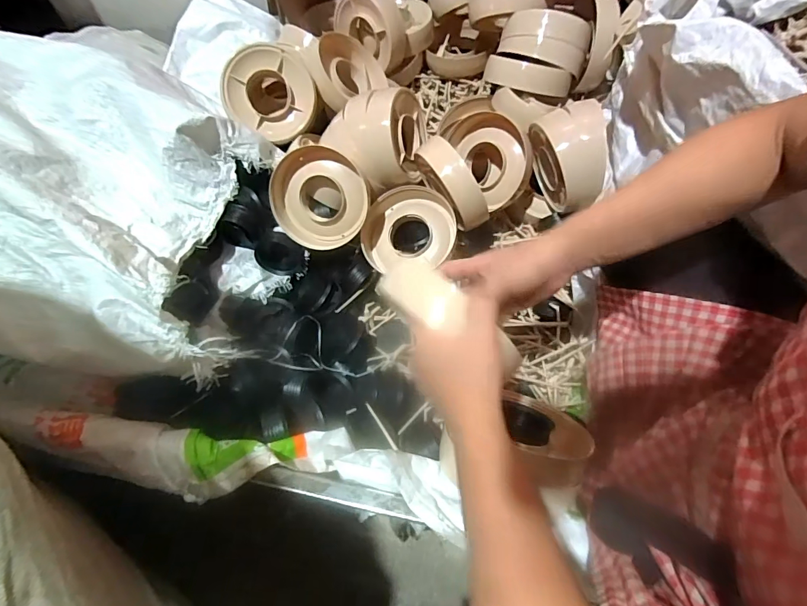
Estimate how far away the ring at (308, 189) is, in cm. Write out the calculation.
Edge pixels: (319, 145), (319, 251)
True size ≈ 17.8 cm
Apparent size = 251 - 145 = 106 px
Focal length ≈ 420 px
Distance = focal length · true size / apparent size = 420 · 17.8 / 106 = 70.5 cm
